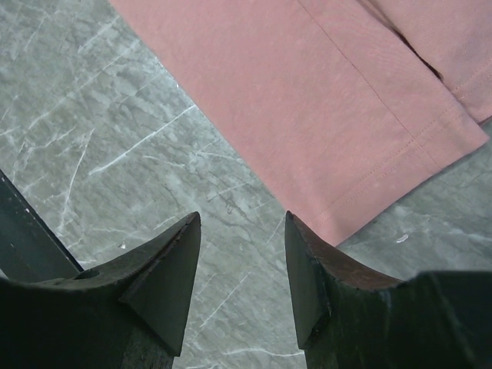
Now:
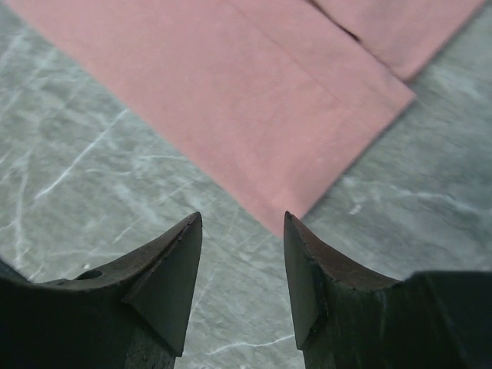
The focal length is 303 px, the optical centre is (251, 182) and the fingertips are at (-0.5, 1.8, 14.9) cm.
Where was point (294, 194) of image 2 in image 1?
[343, 213]
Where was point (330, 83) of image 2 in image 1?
[402, 113]
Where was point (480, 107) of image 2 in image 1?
out of view
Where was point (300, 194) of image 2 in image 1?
[349, 214]
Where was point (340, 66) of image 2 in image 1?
[416, 98]
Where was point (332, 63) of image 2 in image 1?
[408, 94]
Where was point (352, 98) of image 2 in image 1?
[421, 131]
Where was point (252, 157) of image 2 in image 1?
[309, 171]
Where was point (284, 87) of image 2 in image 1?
[354, 109]
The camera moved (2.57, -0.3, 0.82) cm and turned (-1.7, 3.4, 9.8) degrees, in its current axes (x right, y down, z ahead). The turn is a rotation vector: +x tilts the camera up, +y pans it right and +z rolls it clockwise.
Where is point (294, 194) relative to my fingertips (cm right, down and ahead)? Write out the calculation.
Match in image 1: (343, 213)
Lens distortion: small
Without the rotation = (343, 213) rotated by (1.7, -3.4, -9.8) degrees = (327, 189)
Shift in x = 327 - 294 = 33 px
Pixels from centre = 327 - 251 = 76 px
Depth = (focal length * move right - pixels from centre * move ahead) / shift = (303 * 2.57 - 76 * 0.82) / 33 = (778.71 - 62.32) / 33 = 716.39 / 33 = 21.7 cm
Right of the camera = (x - centre x) * depth / focal length = (294 - 251) * 21.7 / 303 = 3.1 cm
Down from the camera = (y - centre y) * depth / focal length = (194 - 182) * 21.7 / 303 = 0.9 cm
From the fingertips = (right, down, depth) - fingertips = (3.1, 0.9, 21.7) - (-0.5, 1.8, 14.9) = (3.6, -0.9, 6.8) cm
Between the fingers? no
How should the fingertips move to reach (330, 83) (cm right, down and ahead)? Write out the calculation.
Match in image 1: (402, 113)
Lens distortion: small
Without the rotation = (402, 113) rotated by (1.7, -3.4, -9.8) degrees = (367, 83)
Shift in x = 367 - 330 = 37 px
Pixels from centre = 367 - 251 = 116 px
Depth = (focal length * move right - pixels from centre * move ahead) / shift = (303 * 2.57 - 116 * 0.82) / 37 = (778.71 - 95.12) / 37 = 683.59 / 37 = 18.5 cm
Right of the camera = (x - centre x) * depth / focal length = (330 - 251) * 18.5 / 303 = 4.8 cm
Down from the camera = (y - centre y) * depth / focal length = (83 - 182) * 18.5 / 303 = -6.0 cm
From the fingertips = (right, down, depth) - fingertips = (4.8, -6.0, 18.5) - (-0.5, 1.8, 14.9) = (5.3, -7.8, 3.6) cm
Between the fingers? no
